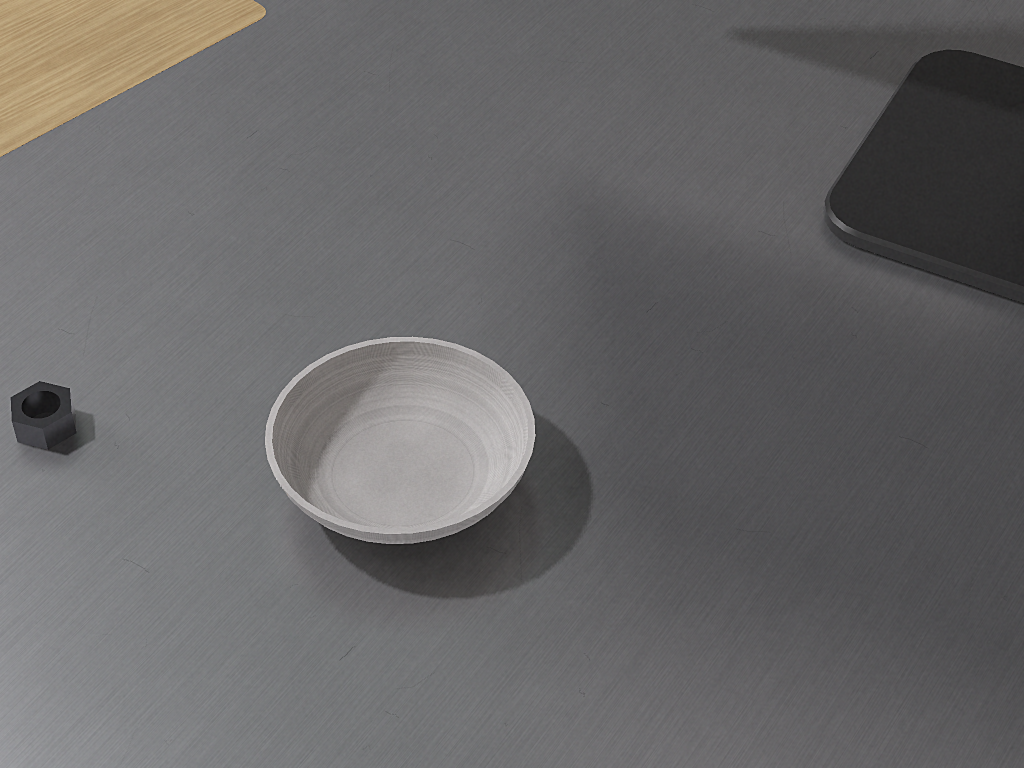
Is pixel (x=985, y=81) or is the nut at (x=40, y=404) the farther one from the camera? pixel (x=985, y=81)
Estimate how far pixel (x=627, y=723) lies from pixel (x=430, y=493) in the physical scene. Use millimetres. A rough figure will do. 138 mm
Pixel (x=415, y=93) or the bowl at (x=400, y=439): which one is nearer the camera? the bowl at (x=400, y=439)
Taking 400 mm as the threshold, is pixel (x=430, y=493) beyond it from the camera? Answer yes or no. yes
